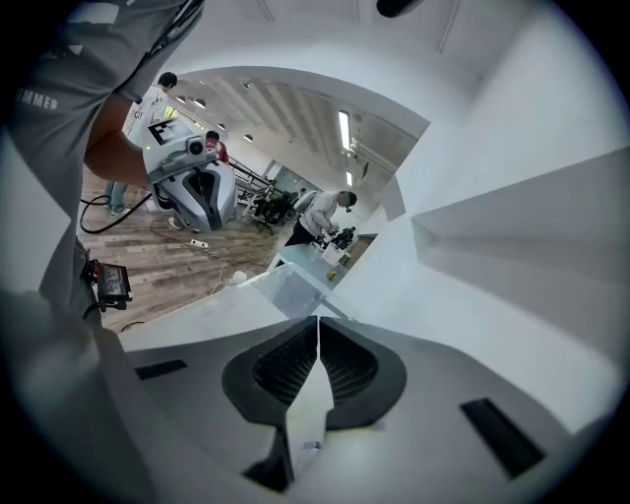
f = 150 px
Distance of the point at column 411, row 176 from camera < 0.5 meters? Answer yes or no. No.
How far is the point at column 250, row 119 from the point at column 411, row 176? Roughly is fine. That's roughly 7.3 meters.
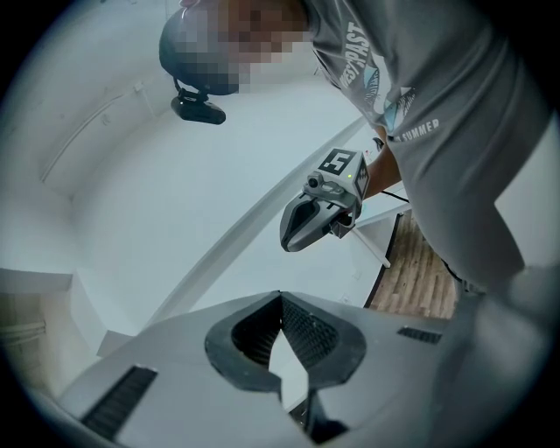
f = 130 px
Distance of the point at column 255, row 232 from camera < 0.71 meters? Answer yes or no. No.
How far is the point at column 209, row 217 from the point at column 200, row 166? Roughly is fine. That's roughly 0.4 meters.
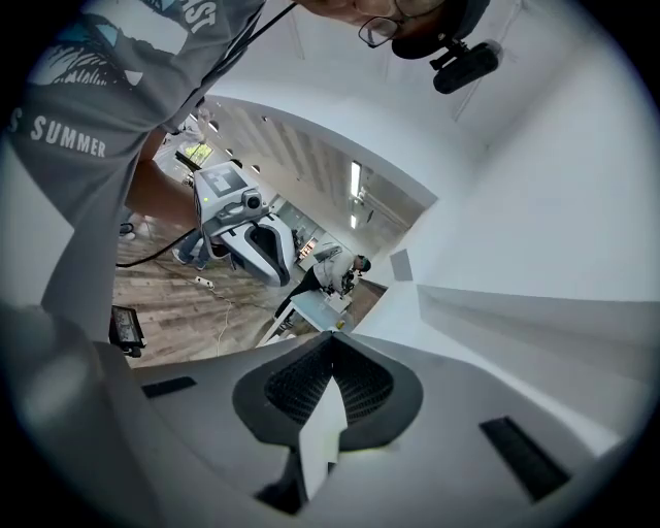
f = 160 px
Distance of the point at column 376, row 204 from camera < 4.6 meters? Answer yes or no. Yes.
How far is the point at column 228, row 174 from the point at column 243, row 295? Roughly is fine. That's roughly 2.4 meters.
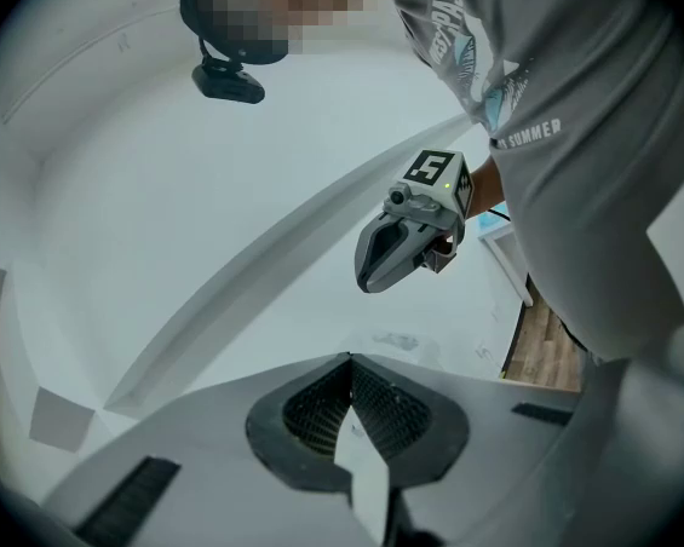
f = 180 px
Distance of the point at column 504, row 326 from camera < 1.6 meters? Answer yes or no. Yes.
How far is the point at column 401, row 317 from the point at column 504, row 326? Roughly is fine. That's roughly 0.9 meters.
